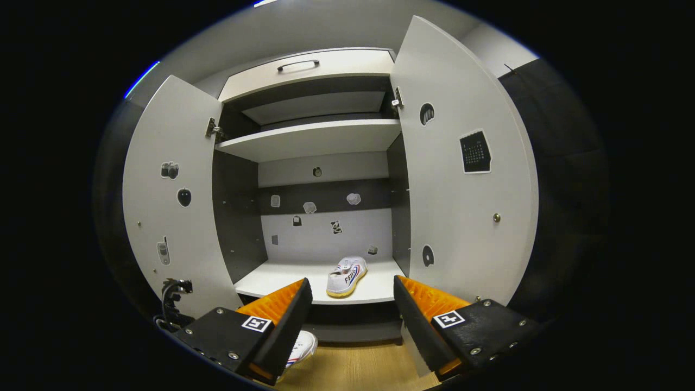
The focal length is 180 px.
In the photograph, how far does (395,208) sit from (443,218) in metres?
0.36

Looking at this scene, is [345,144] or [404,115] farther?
[345,144]

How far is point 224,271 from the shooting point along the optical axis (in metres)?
0.33

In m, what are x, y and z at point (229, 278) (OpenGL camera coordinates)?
(-0.328, -0.244, -0.339)

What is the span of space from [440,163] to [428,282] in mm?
215

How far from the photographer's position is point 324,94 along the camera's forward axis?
433 mm

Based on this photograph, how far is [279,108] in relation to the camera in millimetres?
477

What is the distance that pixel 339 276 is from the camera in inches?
15.42

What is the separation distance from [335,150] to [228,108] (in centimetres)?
40.9

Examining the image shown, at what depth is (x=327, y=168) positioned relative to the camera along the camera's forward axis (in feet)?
2.04

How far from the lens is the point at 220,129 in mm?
339

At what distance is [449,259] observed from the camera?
0.18m

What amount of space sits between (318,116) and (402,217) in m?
0.52

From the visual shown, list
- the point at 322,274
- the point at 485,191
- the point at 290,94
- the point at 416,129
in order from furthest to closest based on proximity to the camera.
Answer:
the point at 322,274, the point at 290,94, the point at 416,129, the point at 485,191

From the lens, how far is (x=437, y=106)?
0.17 meters

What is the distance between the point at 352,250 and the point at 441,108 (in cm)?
60.3

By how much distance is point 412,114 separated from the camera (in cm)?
25.5

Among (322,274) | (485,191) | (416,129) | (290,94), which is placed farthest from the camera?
(322,274)

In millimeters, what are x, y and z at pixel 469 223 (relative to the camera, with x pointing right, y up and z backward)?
(122, -27, -142)

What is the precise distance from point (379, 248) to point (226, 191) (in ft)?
1.90

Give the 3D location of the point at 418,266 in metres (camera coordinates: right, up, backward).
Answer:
(0.133, -0.144, -0.287)

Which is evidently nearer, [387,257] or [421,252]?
[421,252]
